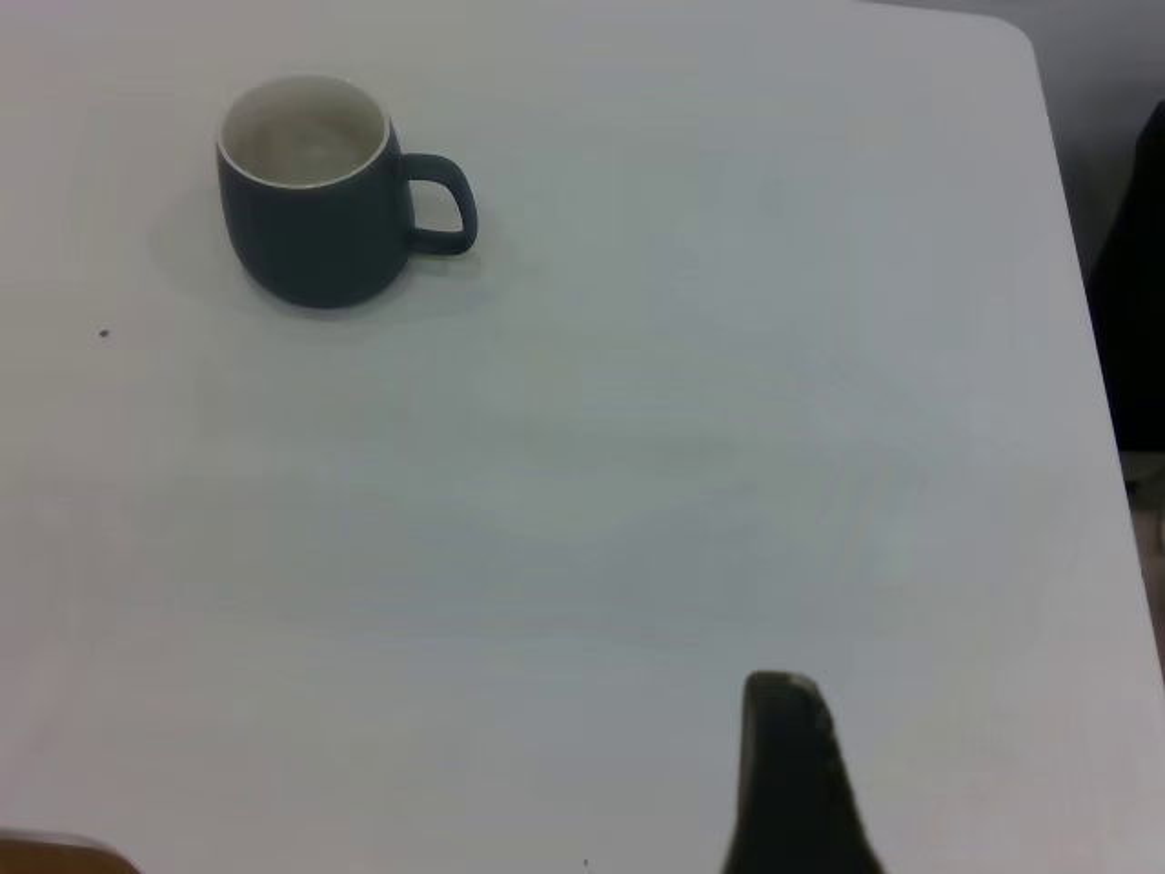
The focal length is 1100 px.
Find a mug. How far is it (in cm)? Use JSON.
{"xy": [277, 190], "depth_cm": 49.1}
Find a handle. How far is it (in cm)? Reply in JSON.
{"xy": [423, 168], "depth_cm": 53.3}
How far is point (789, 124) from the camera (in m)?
0.66
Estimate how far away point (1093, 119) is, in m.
0.93
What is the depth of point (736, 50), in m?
0.69
